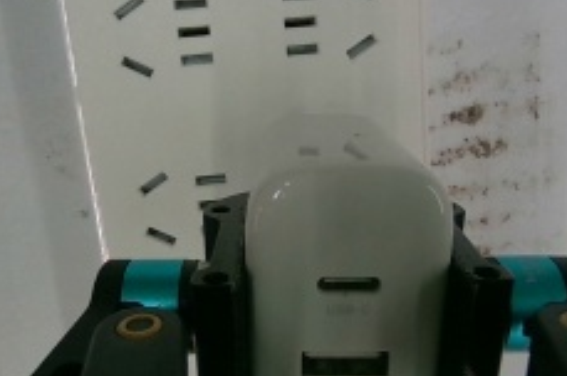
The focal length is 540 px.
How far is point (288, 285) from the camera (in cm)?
8.1
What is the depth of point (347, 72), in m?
0.130
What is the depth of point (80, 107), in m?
0.129
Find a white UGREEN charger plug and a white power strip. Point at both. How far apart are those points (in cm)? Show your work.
White UGREEN charger plug: pixel (350, 226), depth ≈ 7.9 cm
White power strip: pixel (243, 8), depth ≈ 12.6 cm
Difference in the image plane ≈ 5.2 cm
Depth difference = 12.6 - 7.9 = 4.7 cm
Distance = √(difference in the image plane² + depth difference²) = √(5.2² + 4.7²) = 7.0 cm
